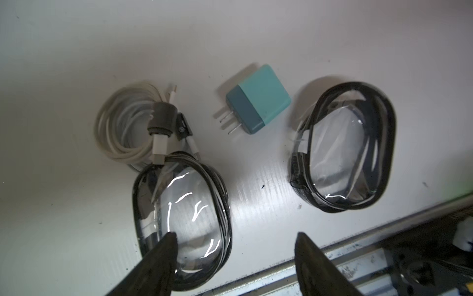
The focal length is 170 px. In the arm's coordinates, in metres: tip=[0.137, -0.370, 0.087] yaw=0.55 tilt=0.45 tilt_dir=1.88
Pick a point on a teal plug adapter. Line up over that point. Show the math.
Teal plug adapter: pixel (259, 99)
Spot straight below the gripper: (228, 201)
Gap right in the picture ≈ 0.025 m
Gap up in the picture ≈ 0.087 m
Picture right, in the arm's axes = (cos(yaw), sin(yaw)) = (cos(0.55), sin(0.55)) = (0.853, 0.523)
Picture up, in the arm's axes = (-sin(yaw), cos(yaw)) = (-0.523, 0.853)
Move = gap right * picture right + gap up * picture up = 0.025 * (0.853, 0.523) + 0.087 * (-0.523, 0.853) = (-0.024, 0.087) m
Goal = tip + move = (0.137, -0.370) + (-0.024, 0.087) = (0.113, -0.283) m
Distance to move = sqrt((-0.024)^2 + 0.087^2) = 0.090 m
Lined up before moving (within 0.02 m)? 0.090 >= 0.02, so no
